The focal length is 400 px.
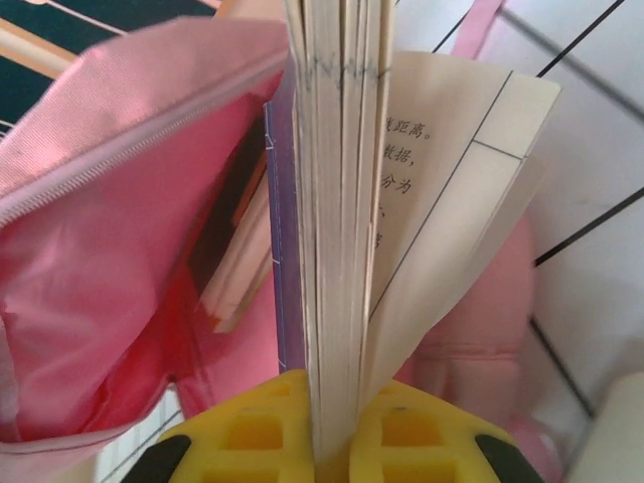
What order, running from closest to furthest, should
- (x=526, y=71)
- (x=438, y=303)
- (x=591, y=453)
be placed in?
1. (x=438, y=303)
2. (x=591, y=453)
3. (x=526, y=71)

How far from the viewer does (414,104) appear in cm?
9.6

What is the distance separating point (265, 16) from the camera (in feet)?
1.61

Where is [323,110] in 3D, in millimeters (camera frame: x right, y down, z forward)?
(0, -19, 55)

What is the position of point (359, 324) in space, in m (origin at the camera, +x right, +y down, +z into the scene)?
(0.006, 0.013, 0.065)

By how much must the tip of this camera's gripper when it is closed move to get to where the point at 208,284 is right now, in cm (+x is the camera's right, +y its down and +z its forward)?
(-10.0, -0.1, 25.2)

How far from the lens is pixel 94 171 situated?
0.15m

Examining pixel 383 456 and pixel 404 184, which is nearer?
pixel 383 456

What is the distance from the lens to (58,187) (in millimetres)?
146

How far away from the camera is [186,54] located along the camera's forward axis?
17.0cm

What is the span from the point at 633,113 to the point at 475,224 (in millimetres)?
183

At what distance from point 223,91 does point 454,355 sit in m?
0.16

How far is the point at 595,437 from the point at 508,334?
5.6 cm

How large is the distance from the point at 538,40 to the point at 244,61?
7.54 inches

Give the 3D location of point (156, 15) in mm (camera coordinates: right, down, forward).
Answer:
(-195, -271, 464)

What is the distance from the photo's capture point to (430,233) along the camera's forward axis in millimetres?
82

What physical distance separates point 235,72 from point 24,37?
431 millimetres

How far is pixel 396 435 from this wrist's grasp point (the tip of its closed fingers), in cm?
2.7

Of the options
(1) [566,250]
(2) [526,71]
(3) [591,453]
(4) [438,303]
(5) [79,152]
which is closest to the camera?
(4) [438,303]

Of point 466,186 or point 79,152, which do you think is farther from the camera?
point 79,152

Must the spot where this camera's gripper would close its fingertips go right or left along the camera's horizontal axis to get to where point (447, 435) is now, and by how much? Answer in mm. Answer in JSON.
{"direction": "right", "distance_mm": 19}

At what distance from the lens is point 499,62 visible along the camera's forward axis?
0.27 meters

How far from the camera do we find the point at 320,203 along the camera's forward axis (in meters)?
0.06

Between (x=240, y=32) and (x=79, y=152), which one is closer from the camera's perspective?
(x=79, y=152)

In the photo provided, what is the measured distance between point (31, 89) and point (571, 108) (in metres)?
0.58

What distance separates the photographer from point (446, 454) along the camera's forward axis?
5.8 centimetres

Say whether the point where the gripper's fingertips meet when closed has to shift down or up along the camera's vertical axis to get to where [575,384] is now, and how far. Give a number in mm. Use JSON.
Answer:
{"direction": "down", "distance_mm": 32}
